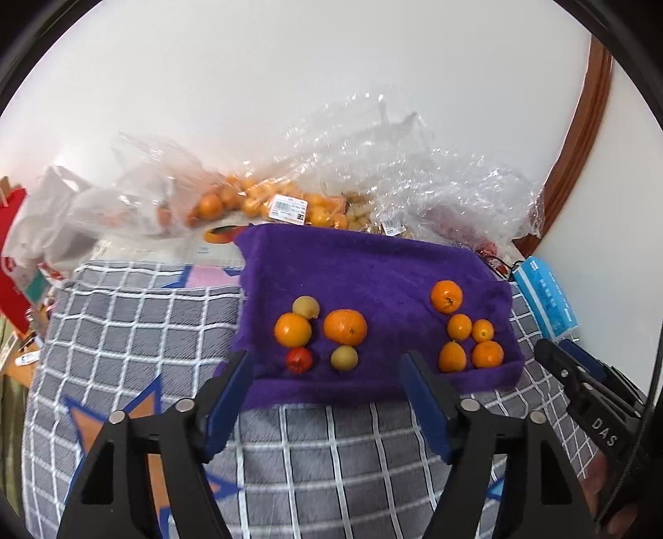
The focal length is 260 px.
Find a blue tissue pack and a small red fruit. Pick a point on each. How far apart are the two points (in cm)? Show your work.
Blue tissue pack: pixel (544, 296), depth: about 32.0 cm
Small red fruit: pixel (300, 358), depth: about 21.6 cm
Gap in the image plane: about 39.9 cm
Depth gap = 32.0 - 21.6 = 10.4 cm
Straight-line distance = sqrt(gap in the image plane^2 + depth gap^2) = sqrt(39.9^2 + 10.4^2) = 41.2 cm
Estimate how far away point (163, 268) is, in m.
0.272
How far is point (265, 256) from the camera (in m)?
0.276
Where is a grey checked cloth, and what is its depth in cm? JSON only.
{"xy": [321, 472], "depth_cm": 17.2}
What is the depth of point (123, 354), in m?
0.193
